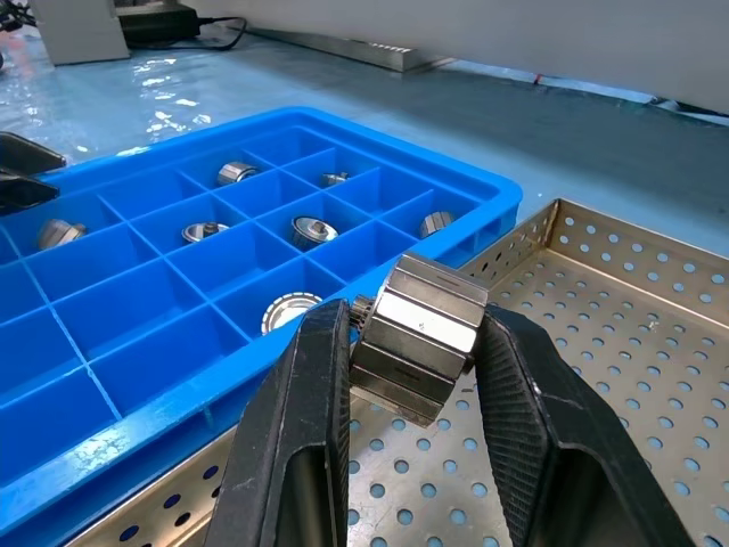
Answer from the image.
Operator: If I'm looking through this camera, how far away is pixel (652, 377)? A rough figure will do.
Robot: 9 inches
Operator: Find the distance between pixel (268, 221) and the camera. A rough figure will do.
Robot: 11 inches
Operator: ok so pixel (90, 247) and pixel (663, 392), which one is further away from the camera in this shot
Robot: pixel (90, 247)
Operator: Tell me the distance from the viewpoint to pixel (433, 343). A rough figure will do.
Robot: 3 inches
